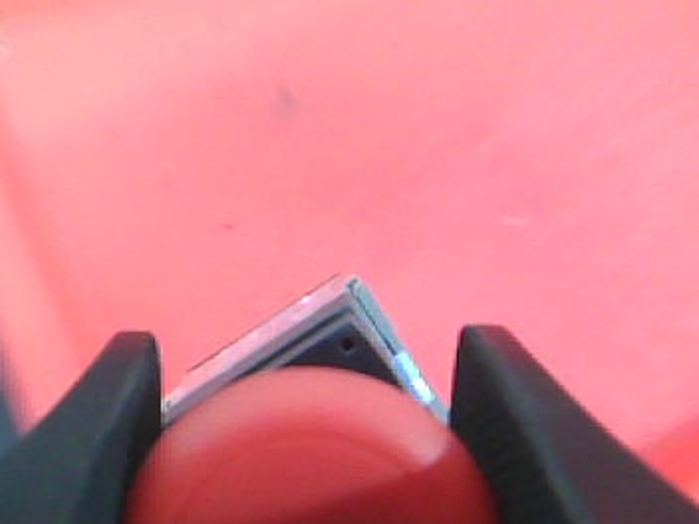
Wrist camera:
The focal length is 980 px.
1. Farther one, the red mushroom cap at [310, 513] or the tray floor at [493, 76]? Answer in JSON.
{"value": "tray floor"}
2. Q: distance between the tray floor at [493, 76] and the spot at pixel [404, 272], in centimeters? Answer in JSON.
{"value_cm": 7.4}
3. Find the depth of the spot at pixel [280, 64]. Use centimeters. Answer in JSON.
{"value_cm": 31.8}
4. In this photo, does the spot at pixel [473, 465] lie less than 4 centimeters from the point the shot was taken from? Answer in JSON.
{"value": false}
